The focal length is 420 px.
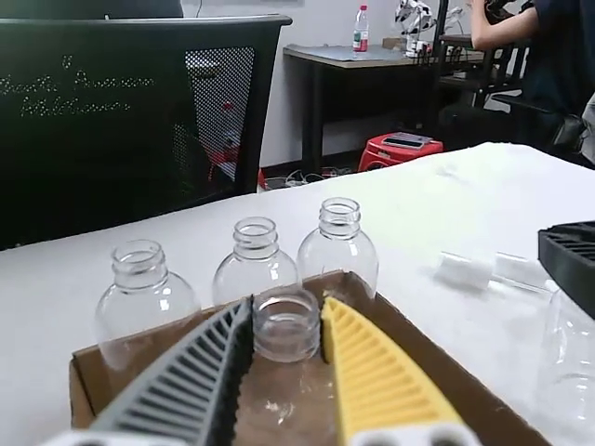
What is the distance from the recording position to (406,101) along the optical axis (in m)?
2.21

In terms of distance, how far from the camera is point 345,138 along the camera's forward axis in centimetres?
217.5

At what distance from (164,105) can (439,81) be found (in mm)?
1558

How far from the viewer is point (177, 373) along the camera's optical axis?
0.301ft

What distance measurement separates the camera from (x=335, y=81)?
198.1 centimetres

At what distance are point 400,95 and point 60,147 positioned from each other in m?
1.93

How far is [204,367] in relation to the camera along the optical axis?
0.09 m

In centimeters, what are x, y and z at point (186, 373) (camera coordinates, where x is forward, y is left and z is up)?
(9.2, 2.2, -3.4)

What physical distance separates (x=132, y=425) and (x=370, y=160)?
62.58 inches

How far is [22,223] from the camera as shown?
55.3 cm

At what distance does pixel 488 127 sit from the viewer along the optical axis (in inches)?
62.27

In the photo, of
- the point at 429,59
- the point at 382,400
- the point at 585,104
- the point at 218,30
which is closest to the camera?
the point at 382,400

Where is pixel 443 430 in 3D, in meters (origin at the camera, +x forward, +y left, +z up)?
(0.079, -0.029, -0.039)

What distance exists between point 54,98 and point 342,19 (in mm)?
1742

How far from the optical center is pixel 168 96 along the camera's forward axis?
0.54m

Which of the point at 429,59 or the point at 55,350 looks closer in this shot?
the point at 55,350

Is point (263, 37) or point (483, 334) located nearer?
point (483, 334)

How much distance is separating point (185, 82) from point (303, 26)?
1539 millimetres

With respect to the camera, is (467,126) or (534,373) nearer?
(534,373)

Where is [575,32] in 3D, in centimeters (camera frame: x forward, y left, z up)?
(126.6, -86.5, 55.9)

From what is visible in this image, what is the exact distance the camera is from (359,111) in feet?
6.99

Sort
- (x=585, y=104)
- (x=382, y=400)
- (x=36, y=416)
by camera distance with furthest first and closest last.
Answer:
(x=585, y=104) → (x=36, y=416) → (x=382, y=400)

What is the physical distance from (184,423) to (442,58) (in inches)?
76.88
